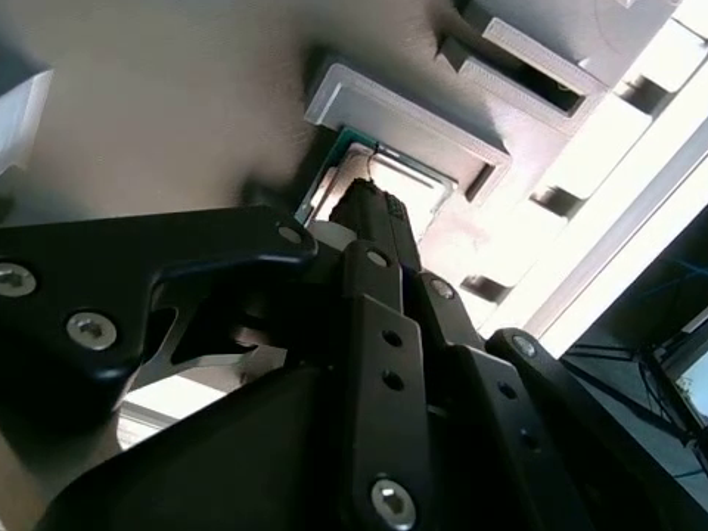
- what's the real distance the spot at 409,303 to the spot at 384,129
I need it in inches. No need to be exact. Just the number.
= 2
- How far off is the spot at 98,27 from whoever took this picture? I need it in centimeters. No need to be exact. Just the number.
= 15
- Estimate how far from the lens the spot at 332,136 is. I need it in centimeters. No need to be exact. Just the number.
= 17
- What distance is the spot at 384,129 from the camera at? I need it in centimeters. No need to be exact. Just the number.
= 16
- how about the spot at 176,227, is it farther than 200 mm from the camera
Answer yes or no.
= no
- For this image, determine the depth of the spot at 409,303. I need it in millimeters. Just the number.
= 124
